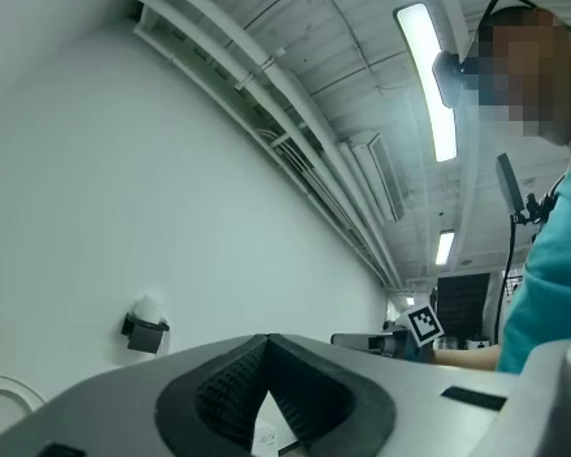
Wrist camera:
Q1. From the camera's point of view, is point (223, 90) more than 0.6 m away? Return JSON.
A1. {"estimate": true}

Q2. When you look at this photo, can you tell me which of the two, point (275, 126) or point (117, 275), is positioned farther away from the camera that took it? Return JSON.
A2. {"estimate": "point (275, 126)"}

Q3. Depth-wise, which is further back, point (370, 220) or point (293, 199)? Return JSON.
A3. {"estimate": "point (370, 220)"}

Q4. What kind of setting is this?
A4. It is an indoor room with white walls, exposed ceiling pipes and long ceiling lights.

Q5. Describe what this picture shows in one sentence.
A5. A low, tilted view of a white room shows dark gripper fingers at the bottom edge, pipes and bright lights along the ceiling, and a person in a teal top with a head-mounted device on the right.

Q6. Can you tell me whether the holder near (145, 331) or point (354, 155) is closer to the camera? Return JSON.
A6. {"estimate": "holder near (145, 331)"}

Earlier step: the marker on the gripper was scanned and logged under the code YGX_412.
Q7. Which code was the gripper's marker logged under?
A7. The code YGX_412

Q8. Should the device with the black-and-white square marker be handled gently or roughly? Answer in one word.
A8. Gently

